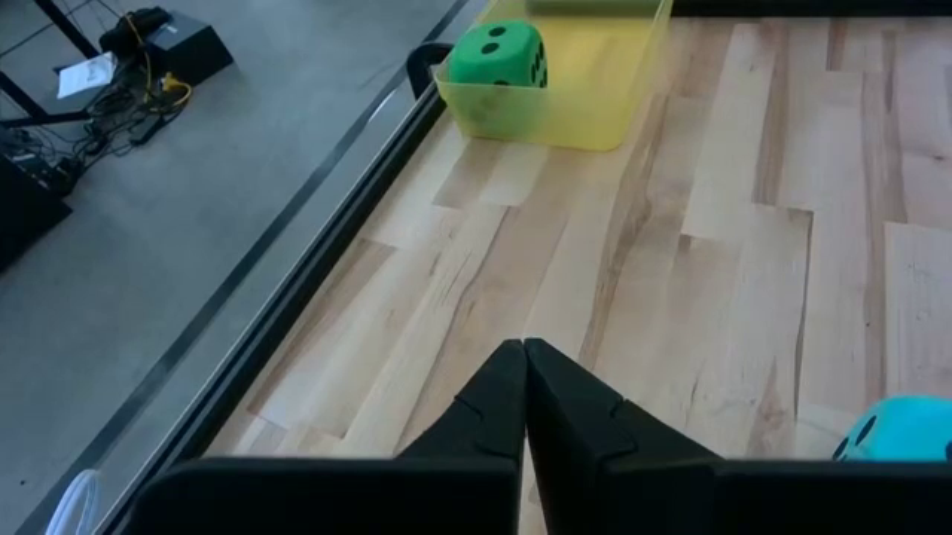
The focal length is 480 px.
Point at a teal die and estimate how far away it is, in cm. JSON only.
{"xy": [900, 431], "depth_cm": 19.7}
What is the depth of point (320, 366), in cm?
36.8
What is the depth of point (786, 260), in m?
0.338
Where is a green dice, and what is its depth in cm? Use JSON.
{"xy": [497, 57], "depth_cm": 42.6}
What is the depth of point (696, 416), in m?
0.289
